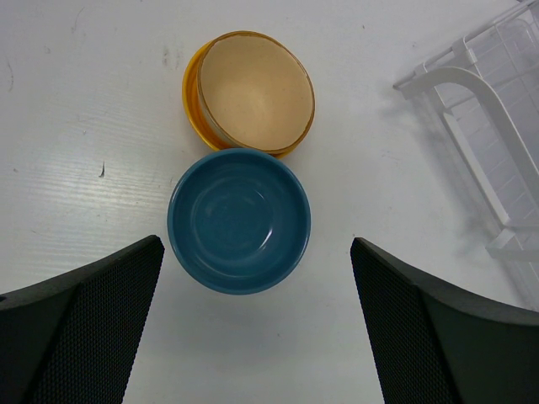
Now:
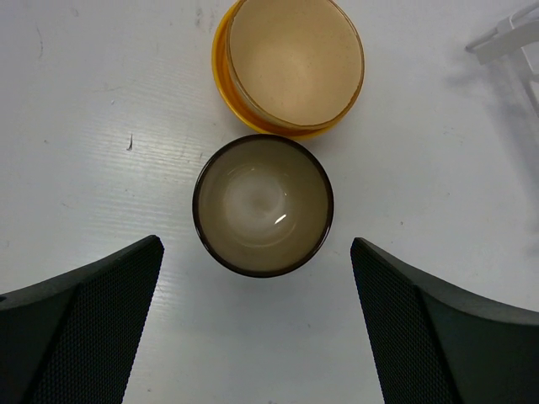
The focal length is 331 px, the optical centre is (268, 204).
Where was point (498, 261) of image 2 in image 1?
[435, 264]
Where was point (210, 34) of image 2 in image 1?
[177, 72]
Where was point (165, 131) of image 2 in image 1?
[136, 159]
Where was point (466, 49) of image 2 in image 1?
[393, 87]
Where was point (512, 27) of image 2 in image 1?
[426, 71]
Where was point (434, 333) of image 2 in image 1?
on the gripper
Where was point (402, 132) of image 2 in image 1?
[348, 156]
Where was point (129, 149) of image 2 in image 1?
[101, 176]
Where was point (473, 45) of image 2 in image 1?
[398, 84]
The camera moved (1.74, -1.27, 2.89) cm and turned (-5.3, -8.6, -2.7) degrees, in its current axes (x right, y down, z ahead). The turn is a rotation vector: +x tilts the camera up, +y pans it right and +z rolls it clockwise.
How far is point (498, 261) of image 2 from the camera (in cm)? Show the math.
In image 1: (435, 264)
Lens distortion: small
Without the rotation = (435, 264) rotated by (5.3, 8.6, 2.7) degrees = (497, 246)
Disparity in y = 246 − 261 = -15 px
Pixels from centre = 246 − 204 = 42 px
Depth = (focal length × move down − pixels from centre × move ahead) / disparity = (331 × (-1.27) − 42 × 2.89) / (-15) = (-420.37 − 121.38) / (-15) = -541.75 / (-15) = 36.1 cm
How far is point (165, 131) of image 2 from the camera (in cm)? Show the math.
In image 1: (136, 159)
Lens distortion: small
Without the rotation = (136, 159) rotated by (5.3, 8.6, 2.7) degrees = (192, 125)
Disparity in x = 192 − 165 = 27 px
Pixels from centre = 192 − 268 = -76 px
Depth = (focal length × move right − pixels from centre × move ahead) / disparity = (331 × 1.74 − (-76) × 2.89) / 27 = (575.94 − (-219.64)) / 27 = 795.58 / 27 = 29.5 cm
